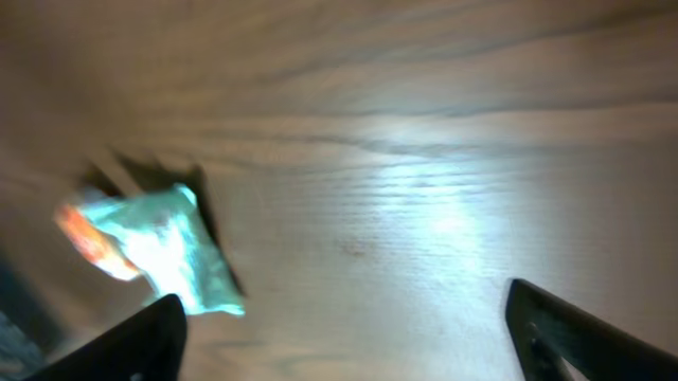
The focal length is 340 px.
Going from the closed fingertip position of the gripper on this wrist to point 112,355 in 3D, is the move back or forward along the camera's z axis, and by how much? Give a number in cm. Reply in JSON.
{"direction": "back", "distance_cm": 3.2}

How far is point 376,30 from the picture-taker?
5.84 inches

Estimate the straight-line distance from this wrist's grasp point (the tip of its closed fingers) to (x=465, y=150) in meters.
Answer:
0.11

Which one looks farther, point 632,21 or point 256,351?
point 256,351

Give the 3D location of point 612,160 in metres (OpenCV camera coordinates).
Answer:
(0.116, -0.012, 0.143)

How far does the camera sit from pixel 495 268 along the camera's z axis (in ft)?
0.63

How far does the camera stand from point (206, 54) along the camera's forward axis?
0.18m

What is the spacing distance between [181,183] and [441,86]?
0.19 metres

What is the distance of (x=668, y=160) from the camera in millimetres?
136

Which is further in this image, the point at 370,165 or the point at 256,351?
the point at 256,351

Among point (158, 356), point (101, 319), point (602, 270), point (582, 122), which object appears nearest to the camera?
point (158, 356)

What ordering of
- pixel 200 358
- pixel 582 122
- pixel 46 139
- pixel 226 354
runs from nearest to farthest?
pixel 582 122 < pixel 46 139 < pixel 226 354 < pixel 200 358

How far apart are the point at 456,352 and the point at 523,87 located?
189 millimetres

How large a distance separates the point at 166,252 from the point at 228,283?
2.45 inches

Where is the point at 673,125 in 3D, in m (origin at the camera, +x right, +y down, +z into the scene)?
(0.128, -0.024, 0.130)

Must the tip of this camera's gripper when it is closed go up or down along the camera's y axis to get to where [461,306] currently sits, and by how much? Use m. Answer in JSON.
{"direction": "down", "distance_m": 0.040}

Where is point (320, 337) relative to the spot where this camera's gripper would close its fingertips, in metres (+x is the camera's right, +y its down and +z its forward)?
(-0.013, 0.091, 0.197)

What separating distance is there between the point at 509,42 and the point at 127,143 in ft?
0.81

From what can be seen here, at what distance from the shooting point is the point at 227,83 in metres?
0.19

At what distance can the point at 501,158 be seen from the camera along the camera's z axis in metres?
0.16

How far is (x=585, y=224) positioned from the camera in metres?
0.16

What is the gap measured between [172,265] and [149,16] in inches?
6.19

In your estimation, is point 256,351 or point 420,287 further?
point 256,351

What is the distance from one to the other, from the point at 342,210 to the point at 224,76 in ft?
0.33

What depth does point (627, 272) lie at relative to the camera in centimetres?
16.7

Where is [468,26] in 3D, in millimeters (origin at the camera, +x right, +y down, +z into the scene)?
(53, -65, 136)

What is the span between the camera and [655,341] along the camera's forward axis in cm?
18.2
